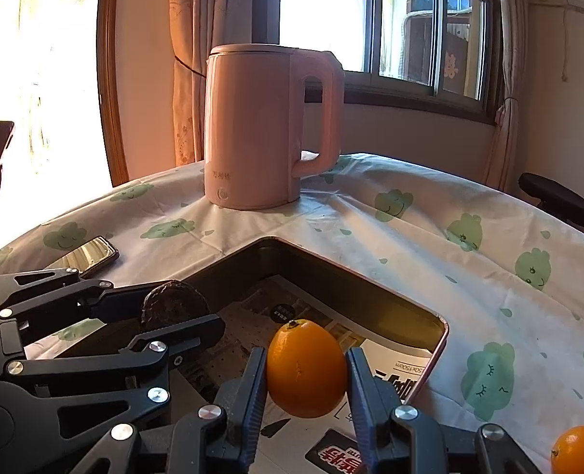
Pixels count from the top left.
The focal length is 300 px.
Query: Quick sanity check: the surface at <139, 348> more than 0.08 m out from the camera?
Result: yep
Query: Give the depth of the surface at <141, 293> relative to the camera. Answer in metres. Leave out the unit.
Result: 0.145
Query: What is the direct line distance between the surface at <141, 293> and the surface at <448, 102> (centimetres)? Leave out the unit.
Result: 192.1
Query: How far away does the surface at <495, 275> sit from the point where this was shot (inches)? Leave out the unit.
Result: 9.8
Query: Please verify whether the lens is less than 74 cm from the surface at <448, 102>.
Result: nope
